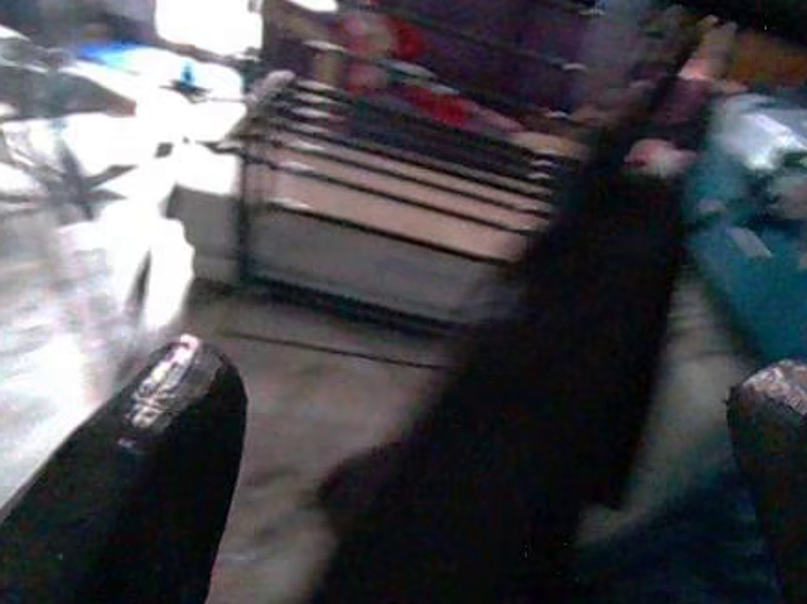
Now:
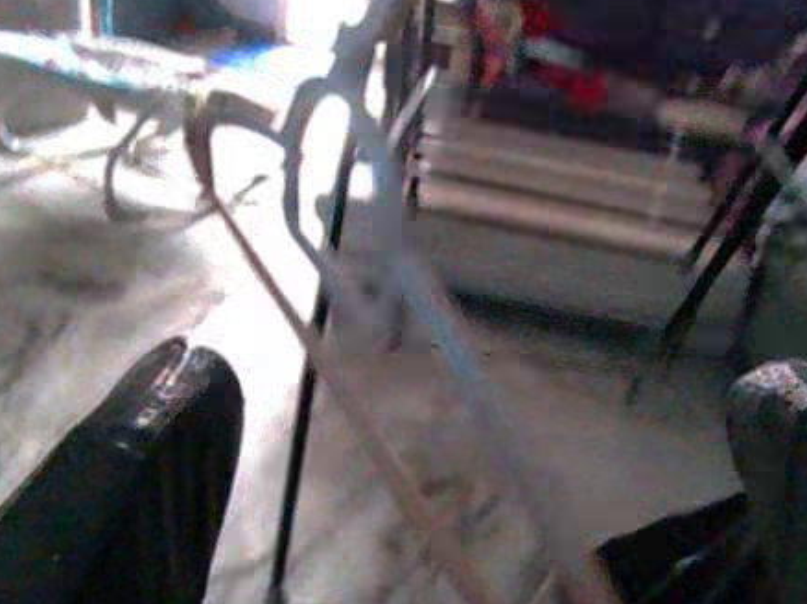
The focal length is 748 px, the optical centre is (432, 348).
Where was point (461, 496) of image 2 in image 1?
[294, 485]
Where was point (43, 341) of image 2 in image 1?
out of view
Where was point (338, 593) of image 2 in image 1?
hidden
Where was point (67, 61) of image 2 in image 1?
out of view
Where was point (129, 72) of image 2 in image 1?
out of view
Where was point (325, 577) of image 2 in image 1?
hidden
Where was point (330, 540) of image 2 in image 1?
hidden
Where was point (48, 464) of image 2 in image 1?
on the gripper
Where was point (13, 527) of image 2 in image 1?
on the gripper
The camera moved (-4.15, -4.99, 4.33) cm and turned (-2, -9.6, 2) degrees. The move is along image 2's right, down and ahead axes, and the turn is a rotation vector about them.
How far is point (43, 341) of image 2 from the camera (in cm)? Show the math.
Match in image 1: out of view, so can't triangulate
Depth by eye ≈ 116.0 cm
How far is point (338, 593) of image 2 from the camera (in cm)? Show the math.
Match in image 1: hidden, so can't triangulate
Depth by eye ≈ 89.2 cm
